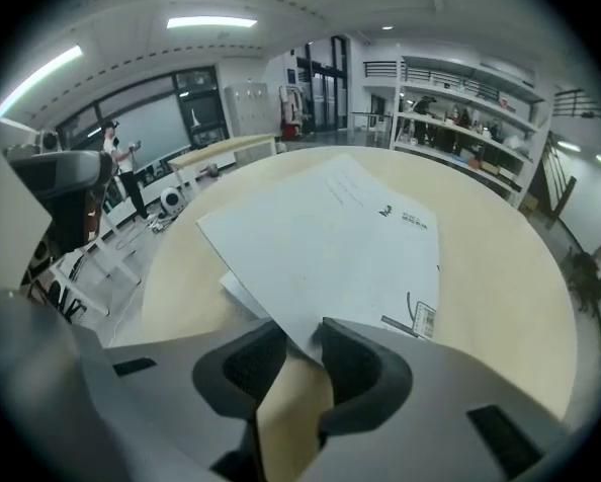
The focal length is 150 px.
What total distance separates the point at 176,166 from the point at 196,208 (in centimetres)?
123.1

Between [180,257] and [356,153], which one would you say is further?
[356,153]

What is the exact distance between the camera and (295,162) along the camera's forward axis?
48.0cm

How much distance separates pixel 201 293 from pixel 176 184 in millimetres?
3922

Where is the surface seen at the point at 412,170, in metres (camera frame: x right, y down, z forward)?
(0.366, -0.234, 0.412)

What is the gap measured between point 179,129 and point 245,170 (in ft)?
12.932

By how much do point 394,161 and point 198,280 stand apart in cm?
65.6

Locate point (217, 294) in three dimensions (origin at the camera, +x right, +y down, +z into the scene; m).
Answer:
(-0.093, 0.059, 0.154)

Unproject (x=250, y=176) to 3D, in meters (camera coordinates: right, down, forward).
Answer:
(-0.143, -0.184, 0.410)

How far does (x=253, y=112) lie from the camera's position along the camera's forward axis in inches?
110.75

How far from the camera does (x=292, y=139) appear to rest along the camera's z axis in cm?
406.7

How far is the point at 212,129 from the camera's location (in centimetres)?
304.9

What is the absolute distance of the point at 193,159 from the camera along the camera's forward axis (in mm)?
1001

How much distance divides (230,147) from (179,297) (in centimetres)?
147.3

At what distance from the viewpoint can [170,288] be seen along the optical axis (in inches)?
6.18

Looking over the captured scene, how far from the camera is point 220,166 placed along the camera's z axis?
323.6 cm

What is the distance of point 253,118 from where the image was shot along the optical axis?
9.524 ft

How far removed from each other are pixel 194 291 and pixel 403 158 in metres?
0.753

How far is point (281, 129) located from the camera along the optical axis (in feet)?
12.957
